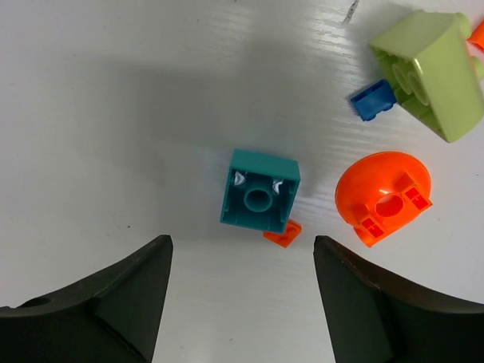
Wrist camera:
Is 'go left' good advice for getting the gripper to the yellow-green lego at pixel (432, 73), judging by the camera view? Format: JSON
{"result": "no"}
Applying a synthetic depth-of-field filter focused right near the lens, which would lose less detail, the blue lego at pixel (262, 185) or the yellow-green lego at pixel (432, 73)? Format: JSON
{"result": "the yellow-green lego"}
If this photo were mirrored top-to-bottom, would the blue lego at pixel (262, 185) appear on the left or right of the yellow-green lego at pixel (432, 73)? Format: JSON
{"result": "left"}
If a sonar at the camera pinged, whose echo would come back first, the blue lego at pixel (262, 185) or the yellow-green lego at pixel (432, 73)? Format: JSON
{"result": "the yellow-green lego"}
